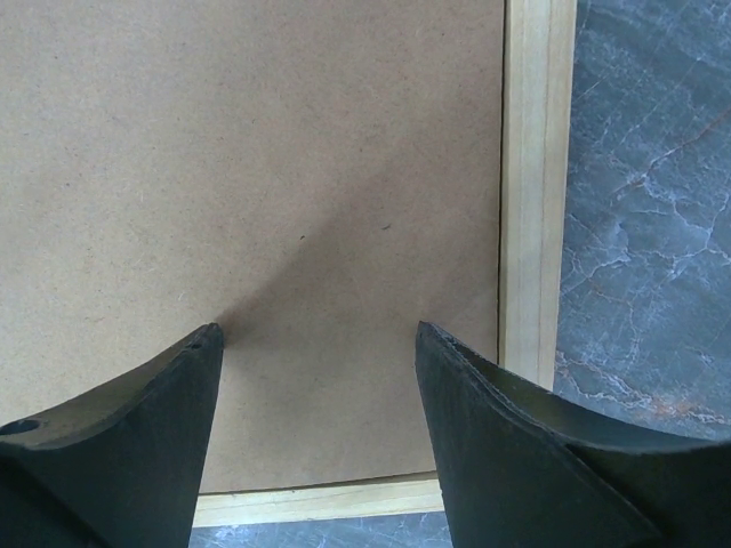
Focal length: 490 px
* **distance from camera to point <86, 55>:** 12 cm.
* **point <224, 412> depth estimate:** 17 cm.
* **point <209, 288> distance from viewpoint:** 15 cm.
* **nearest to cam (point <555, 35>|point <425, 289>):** Point <555, 35>.
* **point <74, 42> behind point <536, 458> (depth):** 5 cm.
